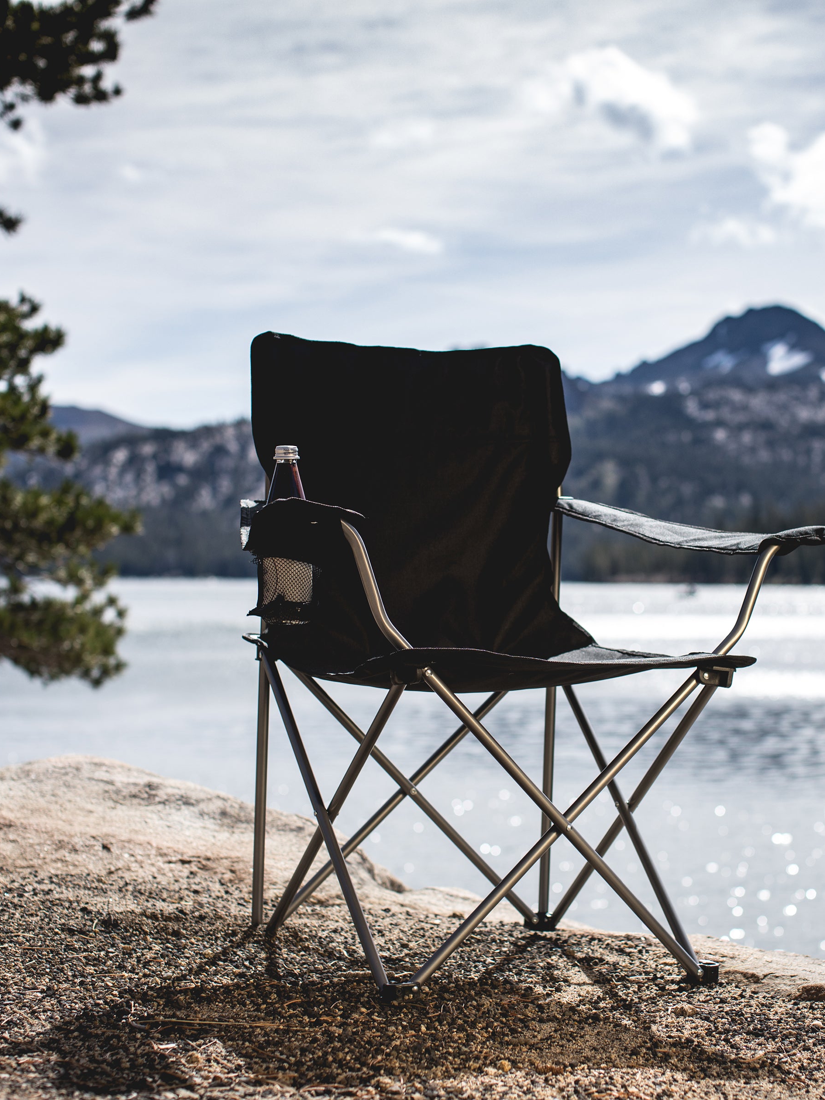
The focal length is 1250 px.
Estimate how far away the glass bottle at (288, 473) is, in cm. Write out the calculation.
Edge pixels: (285, 444), (285, 498)
Real size ≈ 10.2 cm
Size in the image = 498 − 444 = 54 px
Distance from the camera = focal length × real size / size in the image = 1250 × 10.2 / 54 = 236.1 cm
